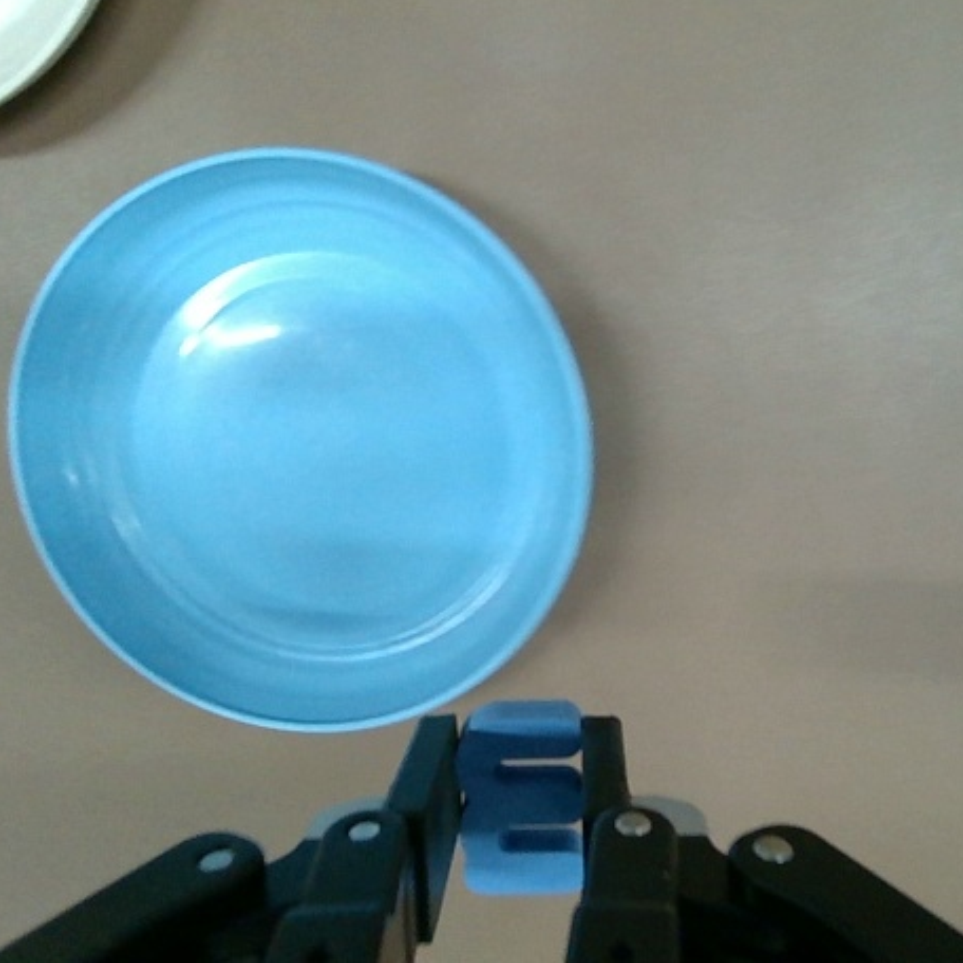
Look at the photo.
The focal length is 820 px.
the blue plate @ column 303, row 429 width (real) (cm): 20
